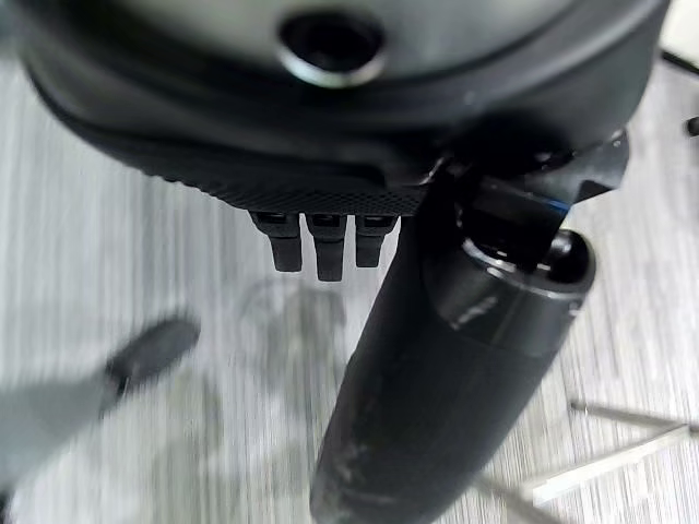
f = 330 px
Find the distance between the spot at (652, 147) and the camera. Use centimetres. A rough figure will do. 97 centimetres
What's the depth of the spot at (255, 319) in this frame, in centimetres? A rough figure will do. 58 centimetres
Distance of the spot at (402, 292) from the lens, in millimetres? 63 millimetres
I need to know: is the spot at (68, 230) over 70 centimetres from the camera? no
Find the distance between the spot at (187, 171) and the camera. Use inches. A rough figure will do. 3 inches
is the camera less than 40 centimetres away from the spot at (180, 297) no
